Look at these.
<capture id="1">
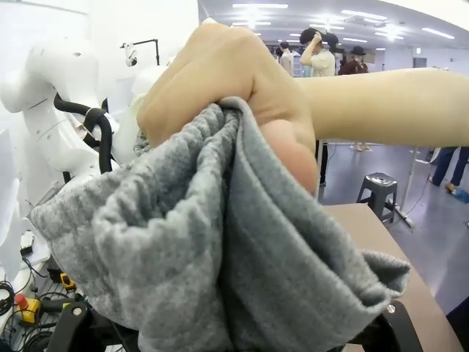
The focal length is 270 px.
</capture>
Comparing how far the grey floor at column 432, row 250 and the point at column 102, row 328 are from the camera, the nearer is the point at column 102, row 328.
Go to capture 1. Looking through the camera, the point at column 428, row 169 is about three hundred eighteen centimetres away.
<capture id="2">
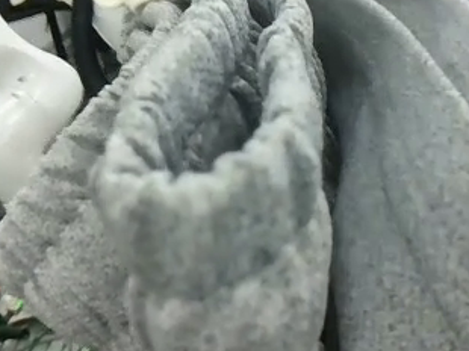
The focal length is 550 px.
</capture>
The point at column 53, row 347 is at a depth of eighty-two centimetres.
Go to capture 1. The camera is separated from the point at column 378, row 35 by five hundred nine centimetres.
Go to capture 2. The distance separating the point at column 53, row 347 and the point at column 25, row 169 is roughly thirty-one centimetres.
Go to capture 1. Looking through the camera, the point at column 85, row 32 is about three hundred thirty-eight centimetres away.
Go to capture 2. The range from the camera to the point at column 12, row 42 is seventy-three centimetres.
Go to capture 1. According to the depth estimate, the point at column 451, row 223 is two hundred four centimetres from the camera.
